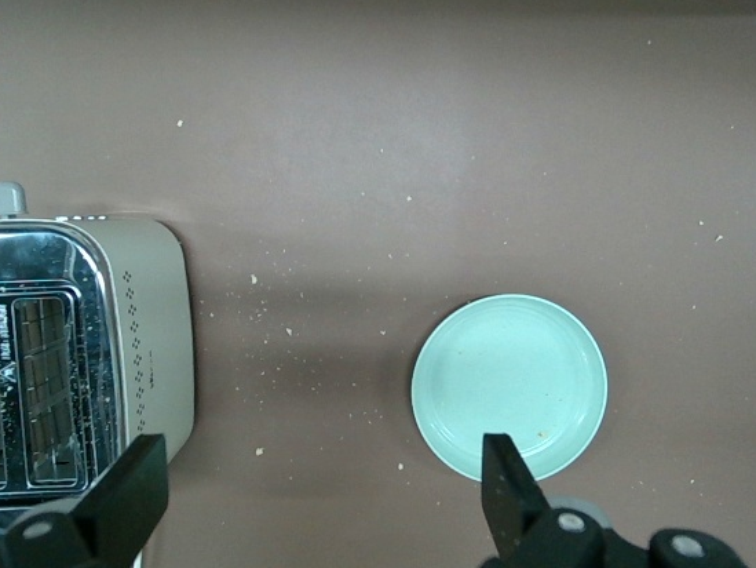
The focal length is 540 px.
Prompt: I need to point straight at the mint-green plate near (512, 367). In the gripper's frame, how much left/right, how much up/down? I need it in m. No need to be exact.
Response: right: 0.17m, then down: 0.10m

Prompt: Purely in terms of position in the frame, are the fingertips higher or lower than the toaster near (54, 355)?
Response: lower

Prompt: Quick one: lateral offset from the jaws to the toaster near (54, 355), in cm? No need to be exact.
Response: left: 23cm

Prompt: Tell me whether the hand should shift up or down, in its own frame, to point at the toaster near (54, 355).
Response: down

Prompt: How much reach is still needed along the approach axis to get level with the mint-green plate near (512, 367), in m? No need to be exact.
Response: 0.38m

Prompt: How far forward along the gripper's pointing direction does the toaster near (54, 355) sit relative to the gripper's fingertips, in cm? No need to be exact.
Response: 24cm

